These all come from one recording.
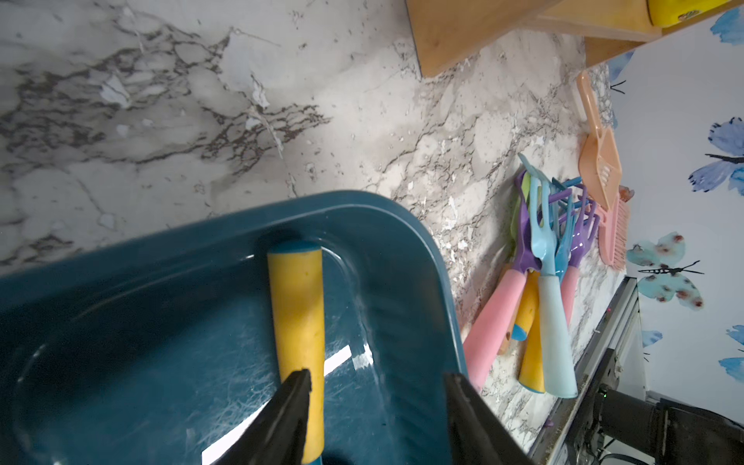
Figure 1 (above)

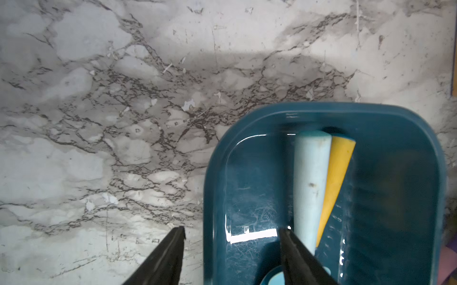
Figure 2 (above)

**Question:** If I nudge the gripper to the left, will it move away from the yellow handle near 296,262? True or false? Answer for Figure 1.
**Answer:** False.

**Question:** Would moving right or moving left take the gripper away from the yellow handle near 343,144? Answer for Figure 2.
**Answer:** Left.

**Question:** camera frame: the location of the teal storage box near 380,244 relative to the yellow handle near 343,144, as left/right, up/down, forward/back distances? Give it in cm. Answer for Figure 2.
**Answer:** 4.4 centimetres to the right, then 9.1 centimetres down, then 1.2 centimetres forward.

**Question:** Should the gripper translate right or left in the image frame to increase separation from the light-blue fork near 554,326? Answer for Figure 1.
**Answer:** Left.

